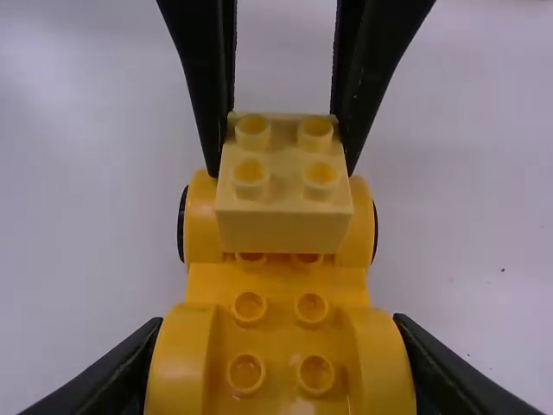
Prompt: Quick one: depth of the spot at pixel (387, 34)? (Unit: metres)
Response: 0.072 m

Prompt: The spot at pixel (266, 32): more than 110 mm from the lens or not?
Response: Yes

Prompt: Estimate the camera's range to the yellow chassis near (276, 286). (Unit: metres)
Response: 0.095 m

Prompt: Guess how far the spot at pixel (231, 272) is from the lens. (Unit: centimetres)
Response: 9.7 cm

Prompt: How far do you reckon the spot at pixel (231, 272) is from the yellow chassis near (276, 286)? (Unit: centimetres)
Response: 1.4 cm

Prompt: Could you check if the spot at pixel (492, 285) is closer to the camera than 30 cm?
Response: Yes

